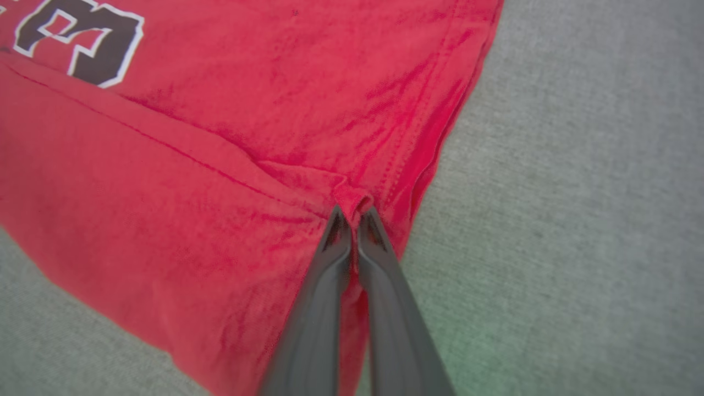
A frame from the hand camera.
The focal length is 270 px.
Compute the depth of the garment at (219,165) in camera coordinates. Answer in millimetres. 104
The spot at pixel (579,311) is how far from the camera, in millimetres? 93
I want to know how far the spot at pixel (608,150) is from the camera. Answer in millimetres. 105
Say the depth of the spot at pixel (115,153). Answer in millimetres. 107
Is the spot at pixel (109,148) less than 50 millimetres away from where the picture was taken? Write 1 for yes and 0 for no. 0
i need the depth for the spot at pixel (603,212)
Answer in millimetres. 100
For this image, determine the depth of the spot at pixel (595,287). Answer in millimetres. 94
